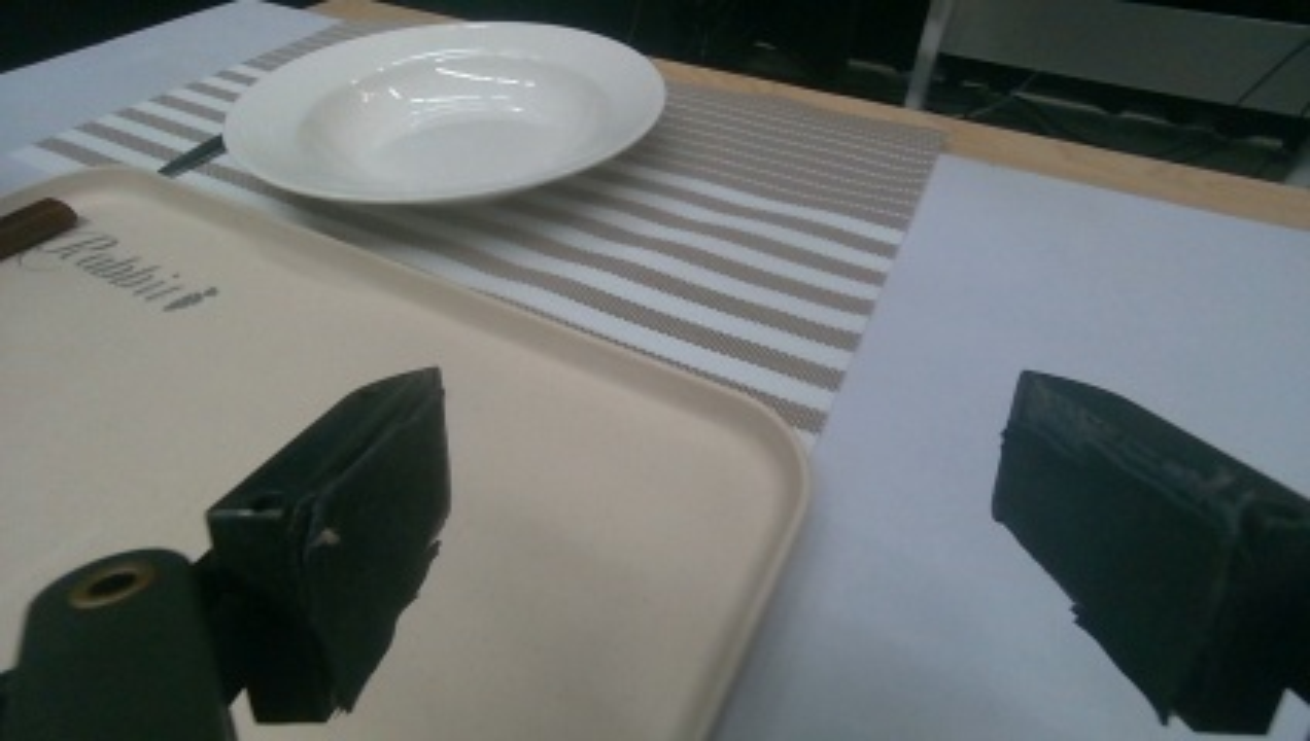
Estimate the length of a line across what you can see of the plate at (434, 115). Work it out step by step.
Actual span ≈ 20.5 cm
Opposite edges: (226, 124), (661, 103)
Apparent span = sqrt((661 - 226)^2 + (124 - 103)^2) = 436 px
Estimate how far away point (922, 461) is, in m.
0.216
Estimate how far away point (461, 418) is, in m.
0.226
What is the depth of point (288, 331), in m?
0.256
